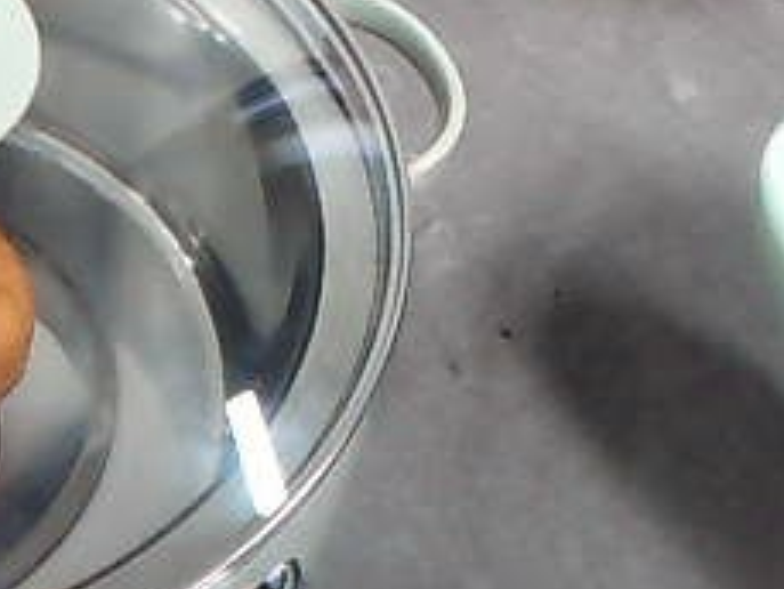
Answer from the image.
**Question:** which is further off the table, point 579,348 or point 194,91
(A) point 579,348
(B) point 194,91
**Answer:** B

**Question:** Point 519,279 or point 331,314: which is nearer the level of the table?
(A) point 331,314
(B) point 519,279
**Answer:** B

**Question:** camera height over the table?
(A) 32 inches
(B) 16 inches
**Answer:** B

